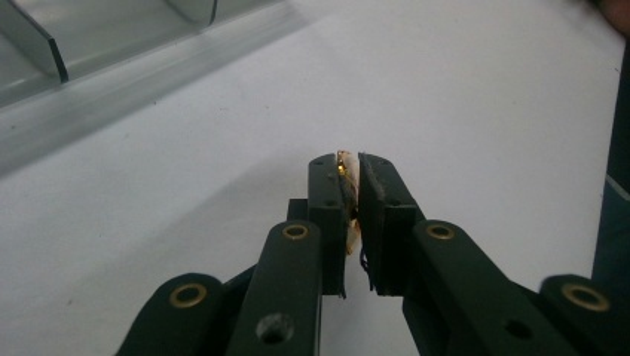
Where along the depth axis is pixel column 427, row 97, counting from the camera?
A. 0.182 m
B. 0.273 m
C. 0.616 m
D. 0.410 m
A
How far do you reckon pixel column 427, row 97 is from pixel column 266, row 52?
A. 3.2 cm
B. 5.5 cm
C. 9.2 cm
C
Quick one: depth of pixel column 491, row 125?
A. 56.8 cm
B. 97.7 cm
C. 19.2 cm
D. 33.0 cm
C
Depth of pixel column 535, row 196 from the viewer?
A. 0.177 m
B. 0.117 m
A
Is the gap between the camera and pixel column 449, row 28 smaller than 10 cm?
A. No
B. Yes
A
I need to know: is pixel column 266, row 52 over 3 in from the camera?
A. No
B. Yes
B
